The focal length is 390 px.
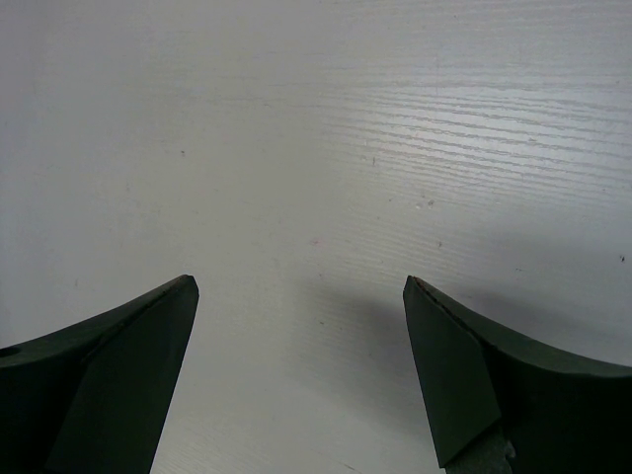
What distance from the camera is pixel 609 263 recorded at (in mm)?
177

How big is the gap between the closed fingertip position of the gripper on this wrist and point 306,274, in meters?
0.103

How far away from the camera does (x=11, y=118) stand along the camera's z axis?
1.300 ft

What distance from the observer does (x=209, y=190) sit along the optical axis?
283 mm

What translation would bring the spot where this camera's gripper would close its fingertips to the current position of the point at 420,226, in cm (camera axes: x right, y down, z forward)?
(6.4, -2.6, 6.6)

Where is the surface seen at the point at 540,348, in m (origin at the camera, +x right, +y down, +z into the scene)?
(0.048, 0.023, 0.082)

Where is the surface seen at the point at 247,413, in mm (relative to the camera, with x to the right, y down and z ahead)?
(-52, 127, 287)

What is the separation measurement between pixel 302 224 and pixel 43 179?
0.974 ft

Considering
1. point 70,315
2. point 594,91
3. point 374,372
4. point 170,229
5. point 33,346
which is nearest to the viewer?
point 33,346

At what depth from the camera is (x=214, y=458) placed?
30.8 cm

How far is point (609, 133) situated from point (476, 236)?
73 mm

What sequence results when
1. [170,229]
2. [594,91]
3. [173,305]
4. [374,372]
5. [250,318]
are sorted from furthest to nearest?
[170,229]
[250,318]
[374,372]
[594,91]
[173,305]

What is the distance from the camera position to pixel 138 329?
101mm

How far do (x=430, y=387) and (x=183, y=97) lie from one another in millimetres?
264

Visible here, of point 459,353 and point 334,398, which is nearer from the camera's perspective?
point 459,353

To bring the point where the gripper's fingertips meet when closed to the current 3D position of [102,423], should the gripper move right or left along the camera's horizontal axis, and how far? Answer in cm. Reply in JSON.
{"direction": "left", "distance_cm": 4.1}

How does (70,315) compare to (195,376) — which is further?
(70,315)

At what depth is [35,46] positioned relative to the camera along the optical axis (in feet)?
1.199

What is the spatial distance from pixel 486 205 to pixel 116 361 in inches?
7.06

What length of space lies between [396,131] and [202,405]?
253mm

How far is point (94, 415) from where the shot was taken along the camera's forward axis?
0.082 m

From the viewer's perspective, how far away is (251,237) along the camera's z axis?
27.0 centimetres

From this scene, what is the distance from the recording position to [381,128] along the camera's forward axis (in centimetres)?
22.0

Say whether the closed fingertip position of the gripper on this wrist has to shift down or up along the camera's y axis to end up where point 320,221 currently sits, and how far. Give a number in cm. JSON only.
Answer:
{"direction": "up", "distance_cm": 3.0}

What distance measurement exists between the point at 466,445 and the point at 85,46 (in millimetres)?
402

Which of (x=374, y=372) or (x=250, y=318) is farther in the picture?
(x=250, y=318)

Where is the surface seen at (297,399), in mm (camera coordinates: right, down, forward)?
(-13, 108, 265)
